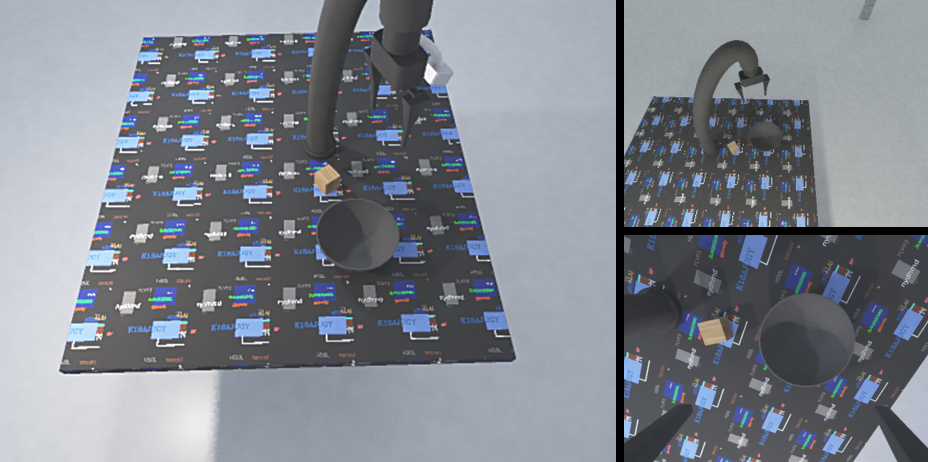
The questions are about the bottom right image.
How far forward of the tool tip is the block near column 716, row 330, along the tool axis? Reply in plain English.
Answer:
About 31.5cm.
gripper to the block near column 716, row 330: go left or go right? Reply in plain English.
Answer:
I'm going with left.
